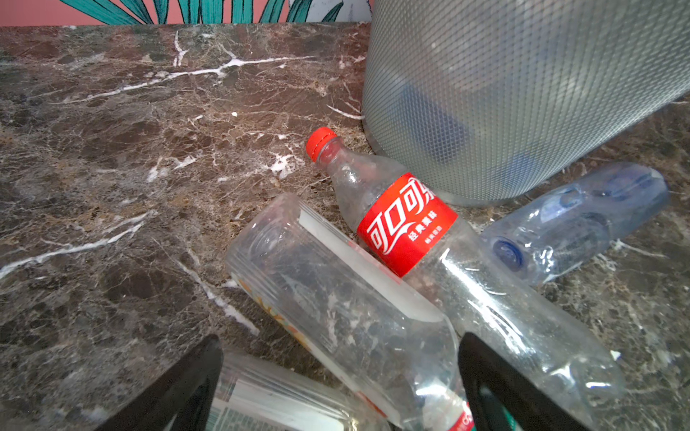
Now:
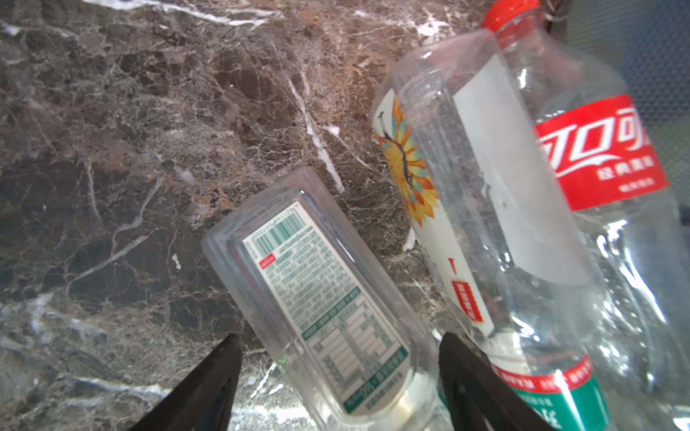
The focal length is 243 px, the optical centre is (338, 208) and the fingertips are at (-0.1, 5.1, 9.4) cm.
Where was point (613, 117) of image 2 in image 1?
[398, 197]
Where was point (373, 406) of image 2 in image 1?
out of view
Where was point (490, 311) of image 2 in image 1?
[392, 401]
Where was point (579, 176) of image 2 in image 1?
[401, 244]
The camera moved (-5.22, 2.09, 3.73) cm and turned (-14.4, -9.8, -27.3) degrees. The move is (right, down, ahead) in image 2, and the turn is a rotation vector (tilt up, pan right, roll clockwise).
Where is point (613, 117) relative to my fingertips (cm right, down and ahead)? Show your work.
Same point in image 1: (398, 197)
Lens distortion: small
With the camera's turn undone = (398, 197) rotated by (14.4, 9.8, 27.3) degrees = (459, 176)
Parallax in x = 459 - 613 = -154 px
Pixels from centre = 459 - 338 = 121 px
Depth = (focal length × move right - pixels from centre × move ahead) / parallax = (243 × (-5.22) - 121 × 3.73) / (-154) = (-1268.46 - 451.33) / (-154) = -1719.79 / (-154) = 11.2 cm
Right of the camera ≈ 12.8 cm
Down from the camera ≈ -3.9 cm
Offset = (right, down, depth) - fingertips = (12.8, -3.9, 11.2) - (-0.1, 5.1, 9.4) = (12.9, -9.0, 1.8) cm
Between the fingers? no
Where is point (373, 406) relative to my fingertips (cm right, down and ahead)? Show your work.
Same point in image 1: out of view, so can't triangulate
Depth by eye ≈ 8.8 cm
Right of the camera ≈ 1.3 cm
Down from the camera ≈ 6.8 cm
Offset = (right, down, depth) - fingertips = (1.3, 6.8, 8.8) - (-0.1, 5.1, 9.4) = (1.4, 1.7, -0.6) cm
Between the fingers? maybe
